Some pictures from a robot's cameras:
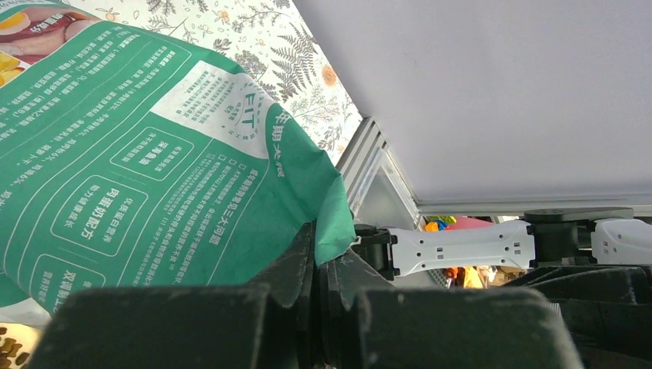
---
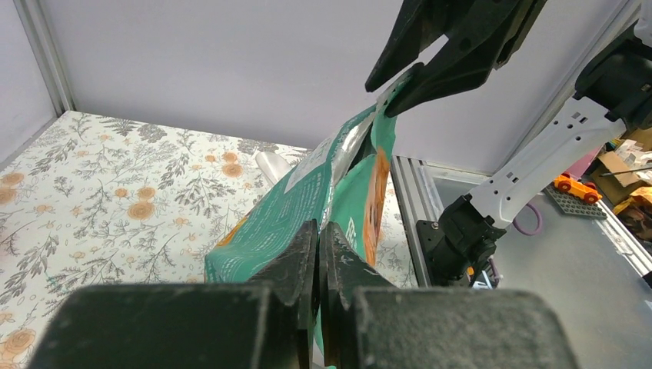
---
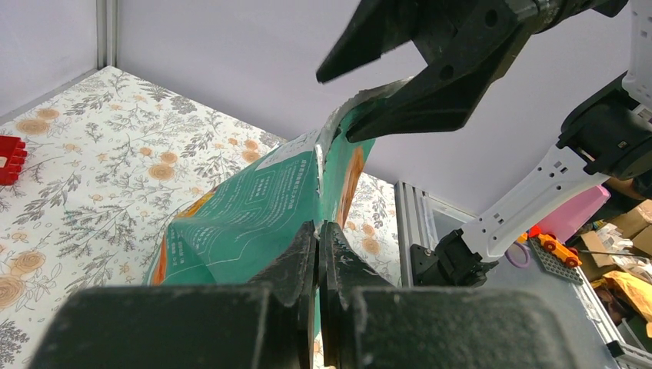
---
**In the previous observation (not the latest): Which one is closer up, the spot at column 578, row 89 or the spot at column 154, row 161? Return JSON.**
{"estimate": "spot at column 578, row 89"}

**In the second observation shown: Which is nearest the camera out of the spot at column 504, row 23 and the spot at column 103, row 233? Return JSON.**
{"estimate": "spot at column 504, row 23"}

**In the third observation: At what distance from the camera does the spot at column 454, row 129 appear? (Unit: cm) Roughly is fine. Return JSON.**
{"estimate_cm": 22}

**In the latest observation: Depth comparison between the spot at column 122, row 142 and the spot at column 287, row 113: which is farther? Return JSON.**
{"estimate": "spot at column 287, row 113"}

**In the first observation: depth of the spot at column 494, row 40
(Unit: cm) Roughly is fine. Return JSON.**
{"estimate_cm": 51}

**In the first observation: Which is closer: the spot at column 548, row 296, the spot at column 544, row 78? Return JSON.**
{"estimate": "spot at column 548, row 296"}

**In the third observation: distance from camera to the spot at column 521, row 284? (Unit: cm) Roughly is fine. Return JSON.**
{"estimate_cm": 76}

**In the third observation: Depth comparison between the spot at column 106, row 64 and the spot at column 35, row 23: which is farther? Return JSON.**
{"estimate": "spot at column 106, row 64"}

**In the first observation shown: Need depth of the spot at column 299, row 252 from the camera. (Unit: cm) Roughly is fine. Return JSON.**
{"estimate_cm": 10}

